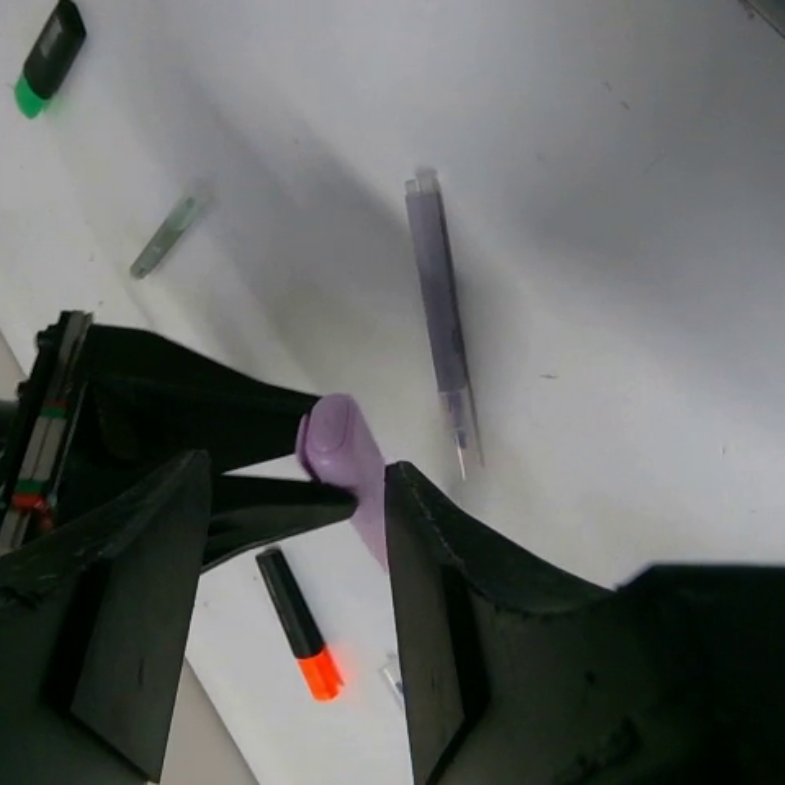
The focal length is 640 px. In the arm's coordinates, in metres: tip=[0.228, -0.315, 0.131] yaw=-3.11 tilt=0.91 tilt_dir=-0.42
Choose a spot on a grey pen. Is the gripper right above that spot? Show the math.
Grey pen: at (427, 224)
Spot straight below the gripper: (566, 335)
Error right in the image ≈ -0.056 m
Error up in the image ≈ 0.027 m
Image right, in the arm's axes = (cos(yaw), sin(yaw)) = (cos(-3.11), sin(-3.11)) = (-1.000, -0.032)
Image up, in the arm's axes = (-sin(yaw), cos(yaw)) = (0.032, -1.000)
Move = error right × image right + error up × image up = -0.056 × (-1.000, -0.032) + 0.027 × (0.032, -1.000) = (0.057, -0.025) m
New position = tip + move = (0.228, -0.315) + (0.057, -0.025) = (0.285, -0.340) m
Distance to move = √(0.057² + (-0.025)²) = 0.062 m
Lined up (within 0.02 m)? 0.062 ≥ 0.02, so no
